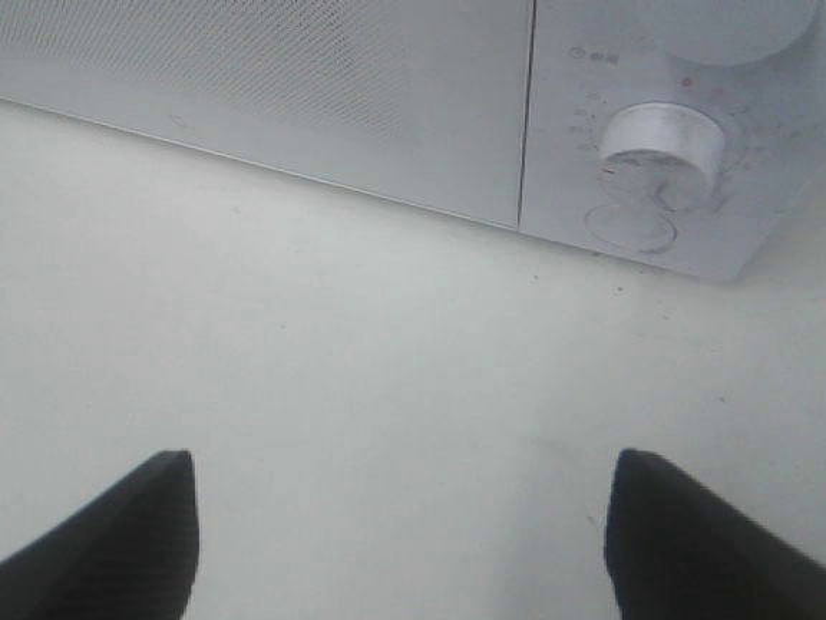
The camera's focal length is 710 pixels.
the round button @ column 661, row 149 in-plane TCP correction: Right 8.0 cm, up 4.2 cm.
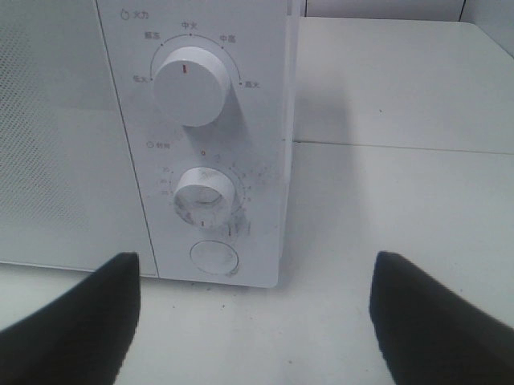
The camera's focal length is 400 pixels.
the microwave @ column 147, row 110 in-plane TCP correction: Left 6.0 cm, up 2.6 cm.
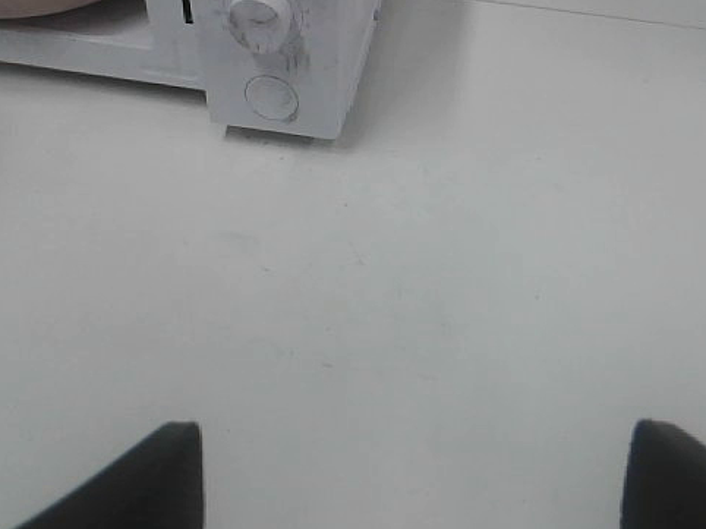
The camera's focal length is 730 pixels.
the round button @ column 273, row 98 in-plane TCP correction: Left 8.9 cm, up 1.3 cm.
